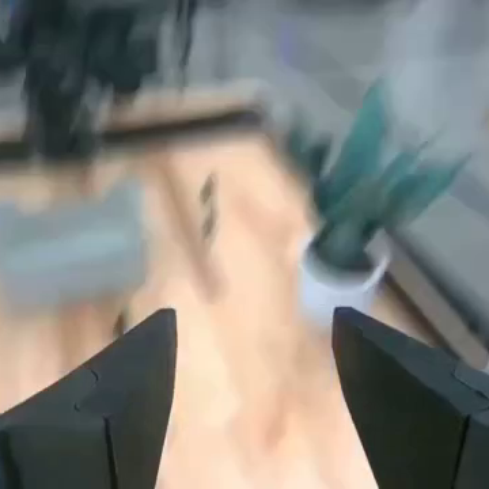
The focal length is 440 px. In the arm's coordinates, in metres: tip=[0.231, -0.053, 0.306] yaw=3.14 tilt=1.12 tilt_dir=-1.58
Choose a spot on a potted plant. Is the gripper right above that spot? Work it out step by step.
Potted plant: at (371, 192)
Where the gripper would land: below the image
Offset right in the image: about 0.138 m
Offset up in the image: about 0.252 m
Image right, in the arm's axes = (cos(yaw), sin(yaw)) = (cos(3.14), sin(3.14)) = (-1.000, 0.002)
Image up, in the arm's axes = (-sin(yaw), cos(yaw)) = (-0.002, -1.000)
Move = offset right * image right + offset up * image up = 0.138 * (-1.000, 0.002) + 0.252 * (-0.002, -1.000) = (-0.139, -0.252) m
New position = tip + move = (0.231, -0.053) + (-0.139, -0.252) = (0.092, -0.305) m
Distance to move = sqrt((-0.139)^2 + (-0.252)^2) = 0.288 m
Lined up (within 0.02 m)? 0.288 >= 0.02, so no
